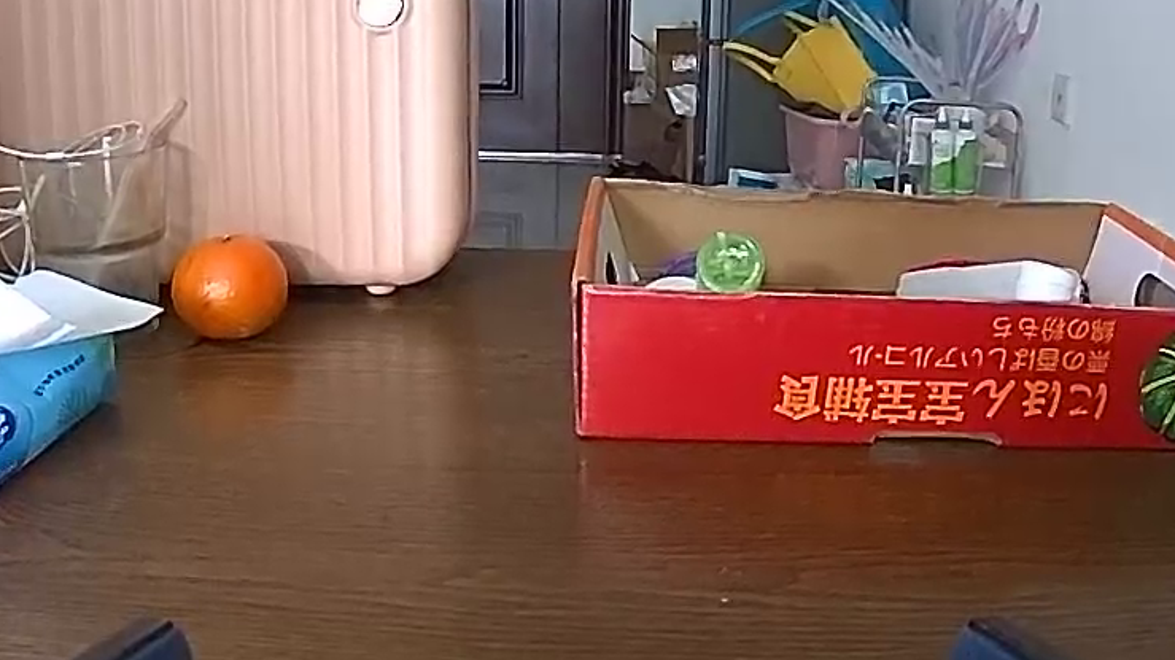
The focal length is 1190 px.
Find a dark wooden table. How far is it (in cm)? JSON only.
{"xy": [581, 551], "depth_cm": 43.5}
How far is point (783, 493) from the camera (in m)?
0.48
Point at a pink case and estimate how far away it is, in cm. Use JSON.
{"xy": [231, 73], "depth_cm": 65.8}
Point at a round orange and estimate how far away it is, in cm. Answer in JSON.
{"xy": [231, 288], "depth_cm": 62.2}
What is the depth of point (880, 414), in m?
0.52
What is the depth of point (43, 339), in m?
0.46
